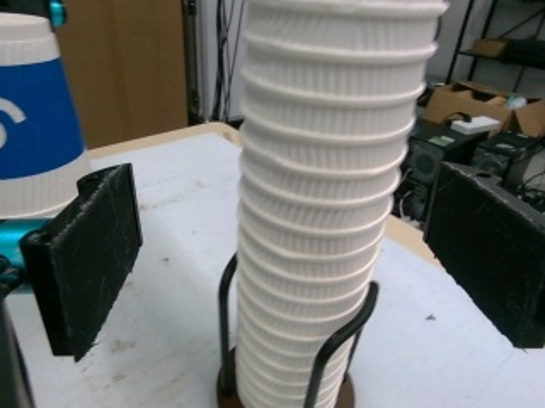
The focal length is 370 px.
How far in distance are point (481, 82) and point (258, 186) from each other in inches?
139.14

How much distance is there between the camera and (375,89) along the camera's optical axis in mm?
133

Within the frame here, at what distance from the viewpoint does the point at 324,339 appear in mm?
205

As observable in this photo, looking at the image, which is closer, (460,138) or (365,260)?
(365,260)

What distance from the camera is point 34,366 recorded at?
11.65 inches

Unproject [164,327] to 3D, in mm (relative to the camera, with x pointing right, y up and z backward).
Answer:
(-100, -115, -338)

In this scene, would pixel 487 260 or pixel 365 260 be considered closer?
pixel 487 260

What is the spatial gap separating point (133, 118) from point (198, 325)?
1785 millimetres

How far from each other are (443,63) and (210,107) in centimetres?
222.0

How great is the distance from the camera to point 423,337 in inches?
13.79

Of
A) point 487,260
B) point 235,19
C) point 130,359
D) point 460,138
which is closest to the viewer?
point 487,260

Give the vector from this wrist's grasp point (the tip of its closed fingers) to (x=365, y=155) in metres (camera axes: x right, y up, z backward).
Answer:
(0.034, 0.026, -0.036)

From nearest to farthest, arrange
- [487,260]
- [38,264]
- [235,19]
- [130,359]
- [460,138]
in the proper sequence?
1. [38,264]
2. [487,260]
3. [130,359]
4. [235,19]
5. [460,138]

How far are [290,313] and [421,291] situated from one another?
258mm

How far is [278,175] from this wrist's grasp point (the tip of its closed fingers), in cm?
4.8

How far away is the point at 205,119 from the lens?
2155 millimetres

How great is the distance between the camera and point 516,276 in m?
0.077

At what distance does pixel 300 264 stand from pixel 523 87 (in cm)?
338.3

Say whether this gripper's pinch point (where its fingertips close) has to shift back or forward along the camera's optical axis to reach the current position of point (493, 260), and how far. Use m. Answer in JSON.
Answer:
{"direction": "back", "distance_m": 0.029}

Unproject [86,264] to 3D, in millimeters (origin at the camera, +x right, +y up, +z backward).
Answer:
(-36, -12, -70)

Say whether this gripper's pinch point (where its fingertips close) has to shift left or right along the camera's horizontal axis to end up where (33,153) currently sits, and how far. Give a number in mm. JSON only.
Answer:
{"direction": "left", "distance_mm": 123}

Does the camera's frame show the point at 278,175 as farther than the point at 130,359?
No

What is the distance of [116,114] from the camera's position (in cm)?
184.3

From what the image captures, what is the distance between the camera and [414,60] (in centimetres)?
13.4

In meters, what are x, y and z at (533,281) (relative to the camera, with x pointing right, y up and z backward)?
(0.050, -0.015, -0.073)

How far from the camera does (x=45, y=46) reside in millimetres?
176

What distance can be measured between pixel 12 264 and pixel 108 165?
1.915 feet
